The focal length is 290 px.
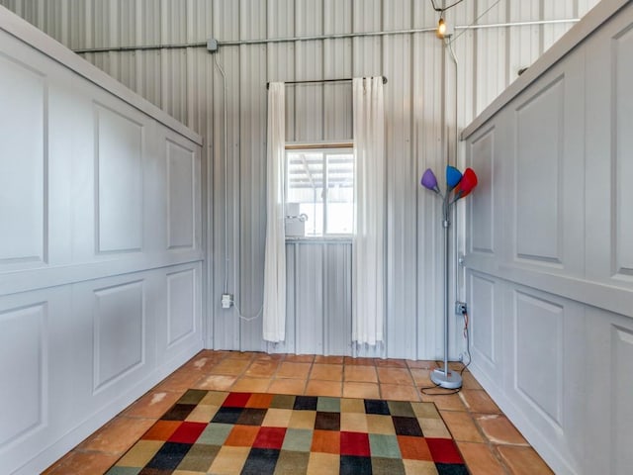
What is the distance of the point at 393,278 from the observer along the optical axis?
279 cm

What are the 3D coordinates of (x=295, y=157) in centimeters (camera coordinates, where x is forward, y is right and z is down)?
(295, -22, -82)

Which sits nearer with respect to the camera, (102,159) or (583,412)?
(583,412)

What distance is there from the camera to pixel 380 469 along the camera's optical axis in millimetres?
1478

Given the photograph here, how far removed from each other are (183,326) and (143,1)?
11.2ft

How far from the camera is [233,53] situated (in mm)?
2971

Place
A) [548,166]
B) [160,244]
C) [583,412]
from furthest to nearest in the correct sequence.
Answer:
1. [160,244]
2. [548,166]
3. [583,412]

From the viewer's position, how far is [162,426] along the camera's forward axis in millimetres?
1809

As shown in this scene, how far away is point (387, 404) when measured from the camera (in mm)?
2057

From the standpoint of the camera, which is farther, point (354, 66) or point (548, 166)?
point (354, 66)

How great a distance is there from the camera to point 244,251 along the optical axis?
117 inches

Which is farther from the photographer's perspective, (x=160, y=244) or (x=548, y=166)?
(x=160, y=244)

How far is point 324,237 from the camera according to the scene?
287cm

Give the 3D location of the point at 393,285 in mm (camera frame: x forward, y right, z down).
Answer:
(2795, 750, 469)

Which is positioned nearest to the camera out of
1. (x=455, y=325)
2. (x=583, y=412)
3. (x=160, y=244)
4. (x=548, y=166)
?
(x=583, y=412)

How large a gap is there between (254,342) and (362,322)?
3.75ft

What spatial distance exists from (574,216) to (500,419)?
141cm

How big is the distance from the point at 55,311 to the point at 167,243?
0.99 metres

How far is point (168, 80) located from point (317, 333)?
3099 millimetres

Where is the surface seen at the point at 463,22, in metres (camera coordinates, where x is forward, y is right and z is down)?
(2.74, 1.41, -2.06)

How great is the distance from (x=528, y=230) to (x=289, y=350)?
230 cm

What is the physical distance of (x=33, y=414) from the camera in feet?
4.59

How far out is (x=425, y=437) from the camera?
1.72 meters
